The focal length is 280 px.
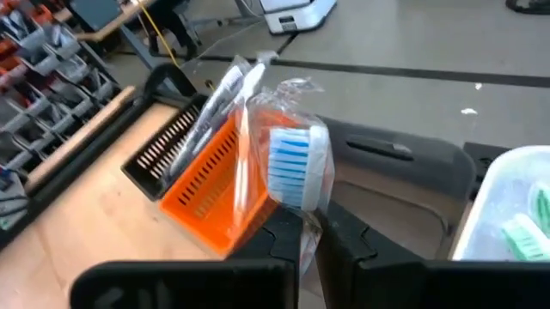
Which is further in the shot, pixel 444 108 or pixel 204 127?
pixel 444 108

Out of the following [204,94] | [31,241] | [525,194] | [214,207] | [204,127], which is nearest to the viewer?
[525,194]

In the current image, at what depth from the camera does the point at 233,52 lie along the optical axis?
2.620 m

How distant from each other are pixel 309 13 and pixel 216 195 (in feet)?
7.260

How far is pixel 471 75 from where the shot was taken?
137.2 cm

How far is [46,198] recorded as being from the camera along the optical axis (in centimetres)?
48.3

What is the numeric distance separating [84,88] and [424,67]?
6.935 feet

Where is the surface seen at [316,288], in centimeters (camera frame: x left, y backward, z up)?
(-3.4, -23.4, -11.3)

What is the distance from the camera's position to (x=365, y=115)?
4.858 feet

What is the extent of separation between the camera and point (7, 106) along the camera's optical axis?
1594 millimetres

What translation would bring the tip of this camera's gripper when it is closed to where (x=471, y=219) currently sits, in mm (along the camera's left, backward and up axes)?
(-89, -31, -14)

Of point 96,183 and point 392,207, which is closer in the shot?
point 392,207

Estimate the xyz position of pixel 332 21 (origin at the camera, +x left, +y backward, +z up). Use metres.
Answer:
(-0.459, -2.270, 1.099)

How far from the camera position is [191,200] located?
30.6cm

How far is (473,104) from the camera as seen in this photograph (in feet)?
4.145

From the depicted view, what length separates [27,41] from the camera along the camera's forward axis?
1550 millimetres

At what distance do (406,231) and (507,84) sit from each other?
1.452 meters

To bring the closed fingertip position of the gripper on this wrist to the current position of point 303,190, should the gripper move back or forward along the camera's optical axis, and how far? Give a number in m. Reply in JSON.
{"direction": "back", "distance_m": 0.018}

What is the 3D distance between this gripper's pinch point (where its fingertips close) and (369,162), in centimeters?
16.1

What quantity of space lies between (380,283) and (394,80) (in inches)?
67.33

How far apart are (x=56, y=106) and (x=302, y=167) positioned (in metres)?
2.180

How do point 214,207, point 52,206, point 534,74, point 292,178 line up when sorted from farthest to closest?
point 534,74 → point 52,206 → point 214,207 → point 292,178

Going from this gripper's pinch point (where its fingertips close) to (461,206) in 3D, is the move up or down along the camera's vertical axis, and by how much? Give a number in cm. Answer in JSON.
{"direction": "down", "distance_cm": 2.1}

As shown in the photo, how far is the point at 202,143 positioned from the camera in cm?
36.3

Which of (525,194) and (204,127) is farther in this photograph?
(204,127)

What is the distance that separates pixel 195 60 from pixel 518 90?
2.602 meters

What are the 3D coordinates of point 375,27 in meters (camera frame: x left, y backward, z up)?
(-0.708, -1.974, 0.914)
